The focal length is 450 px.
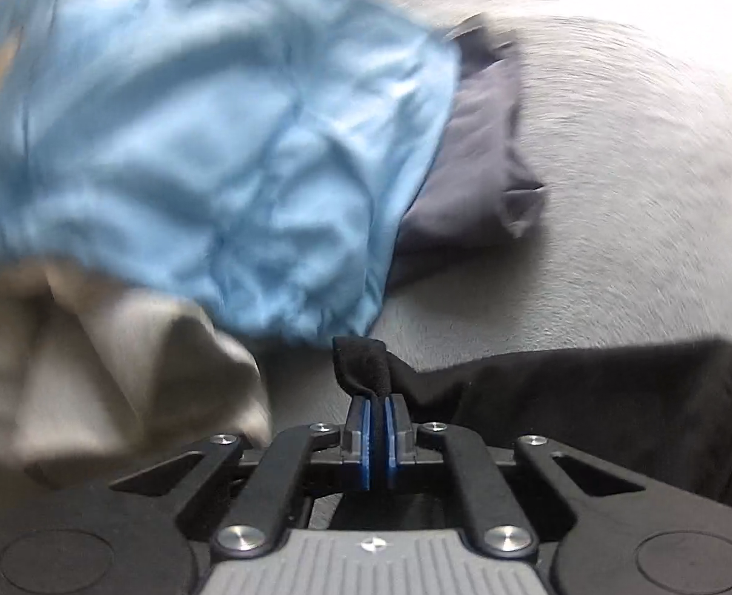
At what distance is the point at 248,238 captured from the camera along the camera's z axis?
0.203 meters

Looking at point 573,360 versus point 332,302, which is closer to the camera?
point 573,360

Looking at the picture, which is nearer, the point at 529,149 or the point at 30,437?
the point at 30,437

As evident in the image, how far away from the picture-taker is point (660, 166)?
198 millimetres

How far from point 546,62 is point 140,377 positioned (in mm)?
308

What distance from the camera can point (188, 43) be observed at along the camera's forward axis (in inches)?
7.96

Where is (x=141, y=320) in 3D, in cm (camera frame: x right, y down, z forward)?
(-8.5, 0.9, 15.5)

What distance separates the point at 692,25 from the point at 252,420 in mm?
427

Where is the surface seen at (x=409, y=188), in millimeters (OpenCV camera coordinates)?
(22, -56, 225)

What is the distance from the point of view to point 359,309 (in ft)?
0.704

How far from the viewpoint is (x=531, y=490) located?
7.4 cm

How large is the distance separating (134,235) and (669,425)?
0.746 feet

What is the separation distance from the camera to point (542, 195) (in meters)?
0.192

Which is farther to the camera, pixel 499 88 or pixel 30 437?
pixel 499 88

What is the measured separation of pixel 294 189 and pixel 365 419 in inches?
5.54

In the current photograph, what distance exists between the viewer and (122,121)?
0.190m

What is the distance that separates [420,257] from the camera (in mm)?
219
